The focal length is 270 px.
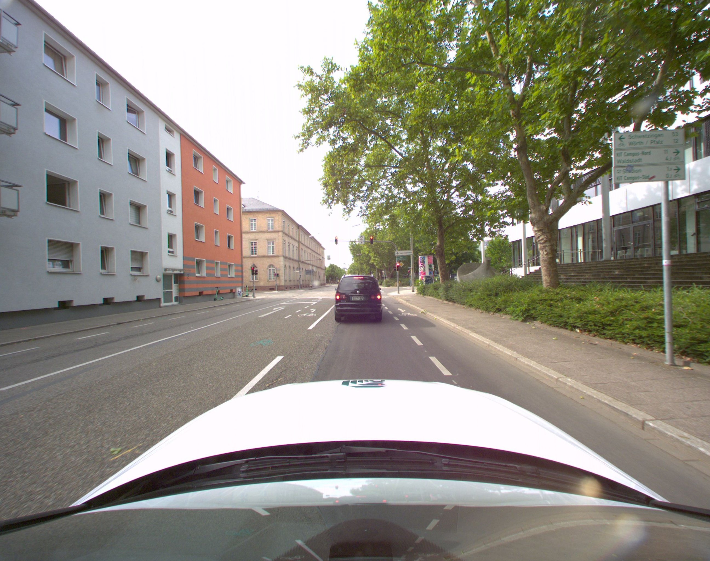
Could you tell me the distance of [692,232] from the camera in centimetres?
1498

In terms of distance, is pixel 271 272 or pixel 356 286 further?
pixel 271 272

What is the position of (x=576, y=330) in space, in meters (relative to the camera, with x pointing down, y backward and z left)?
(1.18, -6.18, -5.04)

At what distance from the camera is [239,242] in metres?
27.8

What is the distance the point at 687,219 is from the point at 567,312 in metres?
16.8

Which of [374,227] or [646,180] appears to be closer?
[646,180]

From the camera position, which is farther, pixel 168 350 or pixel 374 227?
pixel 374 227

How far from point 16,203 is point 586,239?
108 ft

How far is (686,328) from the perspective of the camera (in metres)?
4.16

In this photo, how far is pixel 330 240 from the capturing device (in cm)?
2772

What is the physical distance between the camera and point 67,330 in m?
9.47

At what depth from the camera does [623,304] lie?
17.7 ft

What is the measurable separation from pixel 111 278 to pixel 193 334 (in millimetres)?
9486

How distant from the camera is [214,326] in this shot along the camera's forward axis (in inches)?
370

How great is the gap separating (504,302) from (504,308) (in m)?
0.25

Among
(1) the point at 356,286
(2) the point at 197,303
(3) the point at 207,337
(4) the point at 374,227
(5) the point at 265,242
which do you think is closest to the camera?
(3) the point at 207,337

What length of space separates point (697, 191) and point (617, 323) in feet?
53.0

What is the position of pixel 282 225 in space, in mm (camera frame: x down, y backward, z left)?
(-8900, -45228, 13293)

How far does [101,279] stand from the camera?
41.9 ft

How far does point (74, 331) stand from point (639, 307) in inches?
636

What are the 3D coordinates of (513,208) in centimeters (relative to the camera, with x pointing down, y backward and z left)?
(-219, -830, -479)

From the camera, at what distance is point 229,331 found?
26.4 ft

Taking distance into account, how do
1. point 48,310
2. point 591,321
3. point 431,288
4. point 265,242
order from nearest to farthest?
point 591,321 < point 48,310 < point 431,288 < point 265,242
